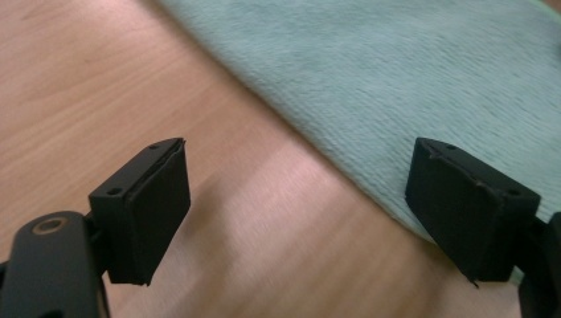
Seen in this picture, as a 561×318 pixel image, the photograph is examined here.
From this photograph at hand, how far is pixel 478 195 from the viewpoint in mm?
66

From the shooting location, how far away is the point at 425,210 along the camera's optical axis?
0.275 feet

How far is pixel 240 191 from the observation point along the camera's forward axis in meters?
0.109

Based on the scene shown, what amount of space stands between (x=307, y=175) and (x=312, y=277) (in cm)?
3.6

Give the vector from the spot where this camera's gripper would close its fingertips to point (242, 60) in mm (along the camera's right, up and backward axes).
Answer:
(-26, 48, -9)

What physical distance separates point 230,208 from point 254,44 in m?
0.071

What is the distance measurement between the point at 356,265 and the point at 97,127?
0.395 ft

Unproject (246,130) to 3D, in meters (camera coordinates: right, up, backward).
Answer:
(-0.013, 0.012, -0.120)

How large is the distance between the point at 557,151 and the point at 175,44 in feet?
0.537

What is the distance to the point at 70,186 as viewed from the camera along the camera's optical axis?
0.114m

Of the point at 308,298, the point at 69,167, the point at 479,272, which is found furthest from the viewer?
the point at 69,167

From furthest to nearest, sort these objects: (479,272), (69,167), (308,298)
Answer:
(69,167) → (308,298) → (479,272)

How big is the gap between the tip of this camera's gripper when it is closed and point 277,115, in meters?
0.027

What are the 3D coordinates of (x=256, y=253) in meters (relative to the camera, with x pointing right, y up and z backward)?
(-0.008, -0.033, -0.100)

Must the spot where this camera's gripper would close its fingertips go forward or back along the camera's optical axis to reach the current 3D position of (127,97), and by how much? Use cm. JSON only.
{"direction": "forward", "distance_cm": 1.8}

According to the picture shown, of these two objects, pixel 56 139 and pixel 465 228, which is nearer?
pixel 465 228

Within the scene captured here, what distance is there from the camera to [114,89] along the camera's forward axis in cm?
13.3

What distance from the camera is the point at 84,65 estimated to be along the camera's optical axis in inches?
5.52

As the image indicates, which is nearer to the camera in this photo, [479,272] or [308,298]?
[479,272]

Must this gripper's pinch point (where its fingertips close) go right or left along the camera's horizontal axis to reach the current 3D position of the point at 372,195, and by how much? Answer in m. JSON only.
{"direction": "right", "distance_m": 0.022}

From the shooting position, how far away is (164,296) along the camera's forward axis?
9.6 centimetres

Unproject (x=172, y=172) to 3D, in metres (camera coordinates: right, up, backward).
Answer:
(-0.031, -0.004, -0.083)

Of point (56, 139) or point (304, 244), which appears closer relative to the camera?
point (304, 244)

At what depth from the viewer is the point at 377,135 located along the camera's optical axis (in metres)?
0.100

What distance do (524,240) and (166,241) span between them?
0.286ft

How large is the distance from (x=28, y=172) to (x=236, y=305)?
10.2cm

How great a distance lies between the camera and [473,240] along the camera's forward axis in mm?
68
